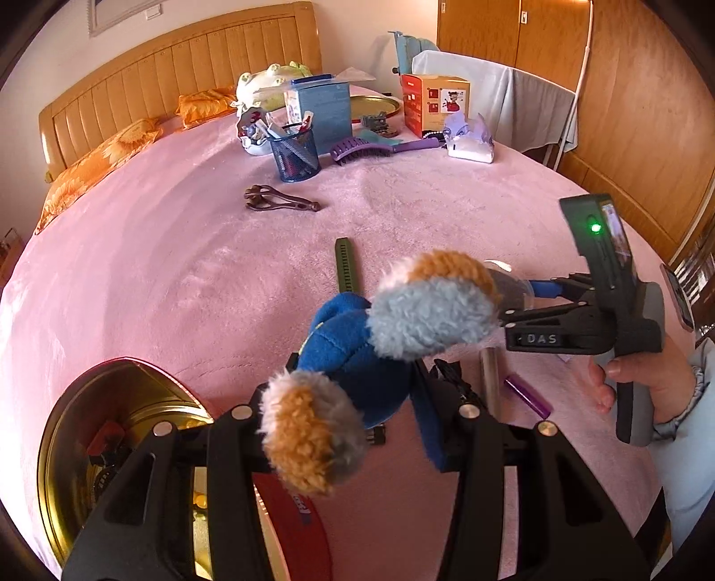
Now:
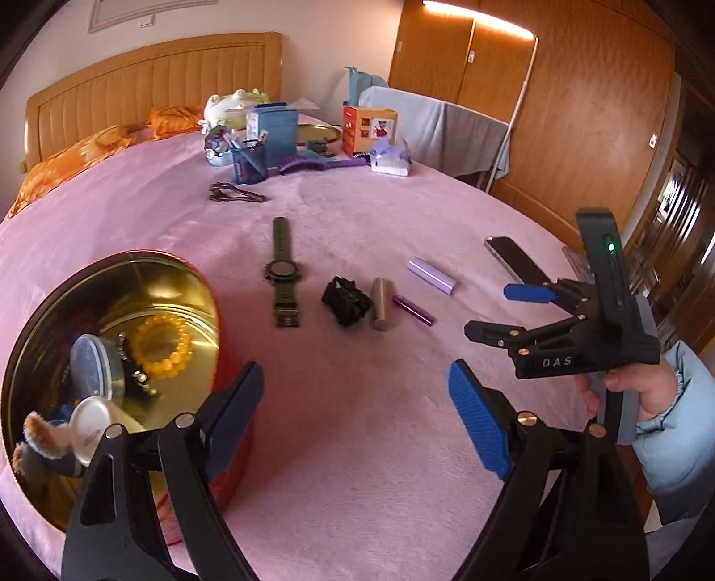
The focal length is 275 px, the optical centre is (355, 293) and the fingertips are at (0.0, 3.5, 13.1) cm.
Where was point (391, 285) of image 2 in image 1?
[502, 358]
